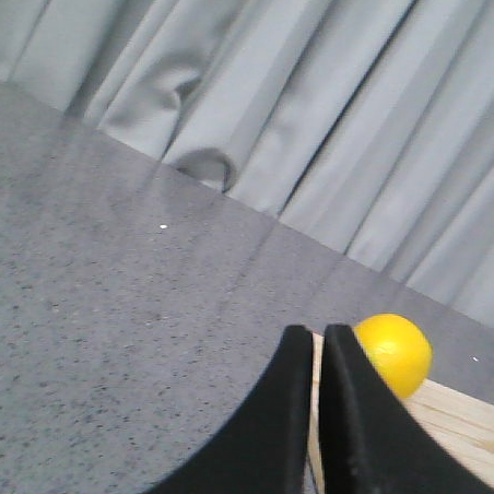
- the lemon near (398, 349) side-to-side offset from the gripper axis: Right by 2.4 inches
- the lemon near (398, 349) along-axis offset from fingertips: 9.3 inches
